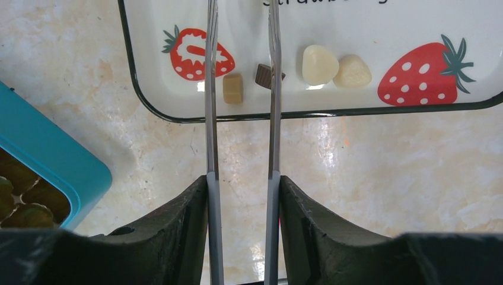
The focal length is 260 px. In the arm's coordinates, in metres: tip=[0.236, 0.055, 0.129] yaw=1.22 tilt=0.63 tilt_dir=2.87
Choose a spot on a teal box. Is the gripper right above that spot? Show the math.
Teal box: pixel (35, 142)
Where the gripper would land: (253, 137)
Offset right in the picture: about -0.199 m
Offset up in the picture: about 0.000 m
Picture right, in the arm's axes = (cos(yaw), sin(yaw)) = (cos(1.22), sin(1.22)) = (0.344, 0.939)
Picture up, in the arm's axes = (-sin(yaw), cos(yaw)) = (-0.939, 0.344)
Move = offset right * picture right + offset up * picture up = -0.199 * (0.344, 0.939) + 0.000 * (-0.939, 0.344) = (-0.068, -0.187) m
Target = tip + move = (0.236, 0.055) + (-0.068, -0.187) = (0.168, -0.132) m
Distance to move = sqrt((-0.068)^2 + (-0.187)^2) = 0.199 m
Lined up (within 0.02 m)? 0.199 >= 0.02, so no
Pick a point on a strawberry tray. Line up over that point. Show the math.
Strawberry tray: pixel (426, 43)
Where the gripper would land: (253, 137)
Offset right in the picture: about 0.155 m
Offset up in the picture: about 0.091 m
Picture right, in the arm's axes = (cos(yaw), sin(yaw)) = (cos(1.22), sin(1.22)) = (0.344, 0.939)
Picture up, in the arm's axes = (-sin(yaw), cos(yaw)) = (-0.939, 0.344)
Move = offset right * picture right + offset up * picture up = 0.155 * (0.344, 0.939) + 0.091 * (-0.939, 0.344) = (-0.032, 0.177) m
Target = tip + move = (0.236, 0.055) + (-0.032, 0.177) = (0.204, 0.232) m
Distance to move = sqrt((-0.032)^2 + 0.177^2) = 0.180 m
Lined up already (within 0.02 m)? 0.180 >= 0.02, so no
